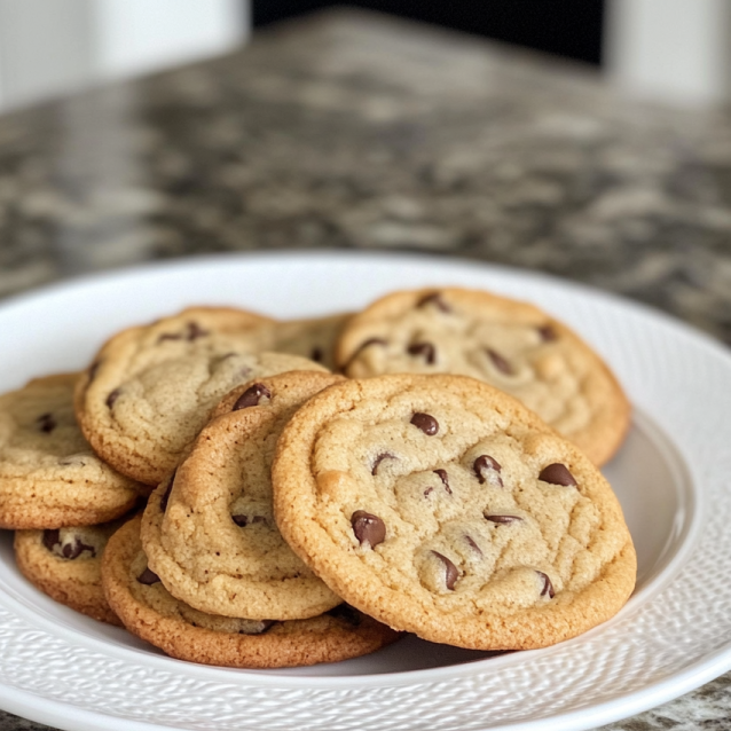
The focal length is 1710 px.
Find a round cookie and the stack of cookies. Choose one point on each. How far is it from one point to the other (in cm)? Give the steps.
Round cookie: pixel (452, 512), depth ≈ 38.5 cm
Stack of cookies: pixel (314, 482), depth ≈ 37.8 cm
Offset in the image plane ≈ 3.2 cm
Depth offset = 38.5 − 37.8 = 0.7 cm
Total distance = √(offset in the image plane² + depth offset²) = √(3.2² + 0.7²) = 3.3 cm
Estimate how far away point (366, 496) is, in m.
0.382
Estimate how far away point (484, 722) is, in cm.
35.0
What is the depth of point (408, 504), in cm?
38.3
